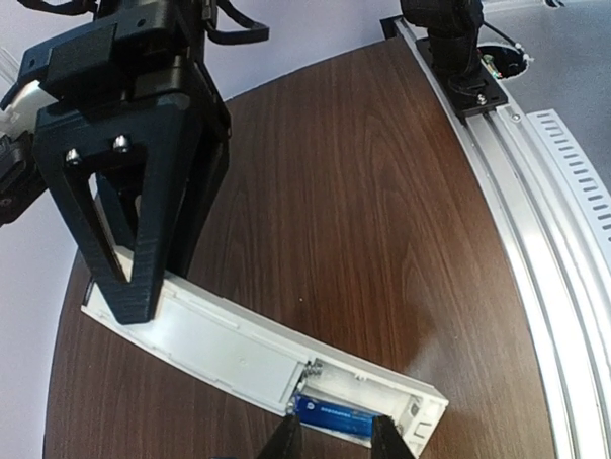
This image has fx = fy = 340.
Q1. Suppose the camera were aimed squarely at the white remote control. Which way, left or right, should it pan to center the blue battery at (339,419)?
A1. right

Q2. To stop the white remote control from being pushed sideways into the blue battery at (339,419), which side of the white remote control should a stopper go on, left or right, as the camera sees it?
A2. right

